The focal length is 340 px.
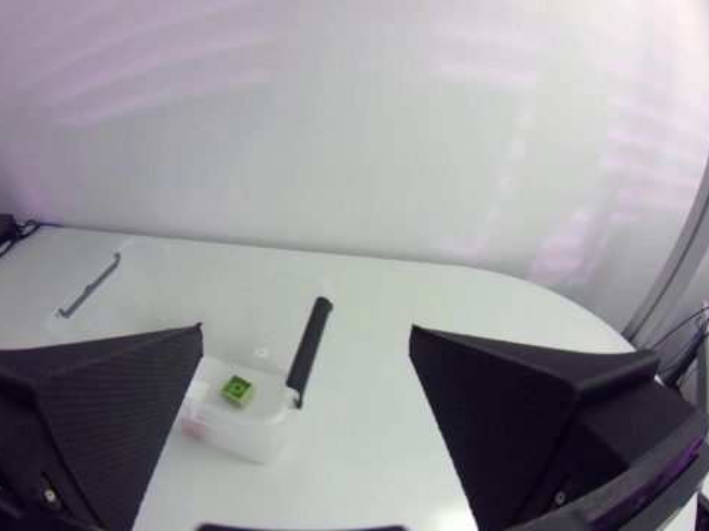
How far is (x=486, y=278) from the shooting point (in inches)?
26.65

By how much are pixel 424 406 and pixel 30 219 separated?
3.769ft

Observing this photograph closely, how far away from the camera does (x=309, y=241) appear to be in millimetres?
695

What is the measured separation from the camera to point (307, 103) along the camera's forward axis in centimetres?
52.5

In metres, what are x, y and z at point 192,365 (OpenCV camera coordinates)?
(-0.053, 0.034, 0.099)

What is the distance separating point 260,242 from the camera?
699 millimetres

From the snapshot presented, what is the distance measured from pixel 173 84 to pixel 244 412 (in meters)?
0.569

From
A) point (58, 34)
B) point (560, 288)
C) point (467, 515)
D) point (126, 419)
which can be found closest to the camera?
point (126, 419)

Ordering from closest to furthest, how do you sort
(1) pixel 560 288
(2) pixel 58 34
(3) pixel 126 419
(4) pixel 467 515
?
(3) pixel 126 419 < (4) pixel 467 515 < (2) pixel 58 34 < (1) pixel 560 288

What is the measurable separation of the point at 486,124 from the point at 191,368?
0.603m

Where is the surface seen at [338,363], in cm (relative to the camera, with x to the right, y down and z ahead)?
(-2.0, 14.4, 47.9)

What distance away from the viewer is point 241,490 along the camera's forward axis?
0.309 metres

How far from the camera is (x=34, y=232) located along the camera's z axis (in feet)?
2.052

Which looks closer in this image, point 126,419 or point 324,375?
point 126,419

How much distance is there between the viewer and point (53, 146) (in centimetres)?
53.3

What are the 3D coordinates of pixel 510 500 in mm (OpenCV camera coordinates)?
(39, 56, 59)

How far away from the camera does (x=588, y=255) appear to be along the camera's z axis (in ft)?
2.322

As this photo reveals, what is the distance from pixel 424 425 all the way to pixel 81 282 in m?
0.683

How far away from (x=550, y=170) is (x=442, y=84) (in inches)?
11.28

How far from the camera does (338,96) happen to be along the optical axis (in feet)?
1.697

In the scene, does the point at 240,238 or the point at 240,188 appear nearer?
the point at 240,188

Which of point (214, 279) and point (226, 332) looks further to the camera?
point (214, 279)

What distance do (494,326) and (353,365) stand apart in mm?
270
